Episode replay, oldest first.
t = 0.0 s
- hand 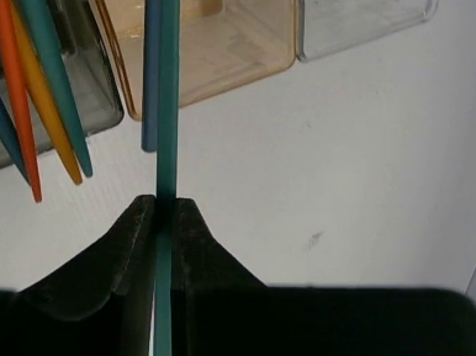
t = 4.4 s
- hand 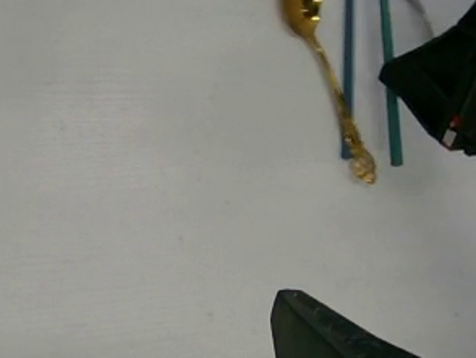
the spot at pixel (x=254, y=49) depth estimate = 42 cm.
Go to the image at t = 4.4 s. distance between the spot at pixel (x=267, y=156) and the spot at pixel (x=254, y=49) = 7 cm.
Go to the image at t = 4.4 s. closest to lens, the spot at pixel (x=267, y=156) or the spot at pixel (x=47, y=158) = The spot at pixel (x=47, y=158).
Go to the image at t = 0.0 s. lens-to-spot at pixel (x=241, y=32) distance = 24 cm.
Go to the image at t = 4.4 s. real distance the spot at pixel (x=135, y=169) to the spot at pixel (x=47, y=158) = 5 cm.
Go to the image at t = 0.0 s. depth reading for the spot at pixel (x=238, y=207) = 36 cm.
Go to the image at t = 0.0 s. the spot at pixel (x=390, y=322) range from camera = 3 cm.
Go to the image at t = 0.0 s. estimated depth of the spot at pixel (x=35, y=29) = 16 cm.
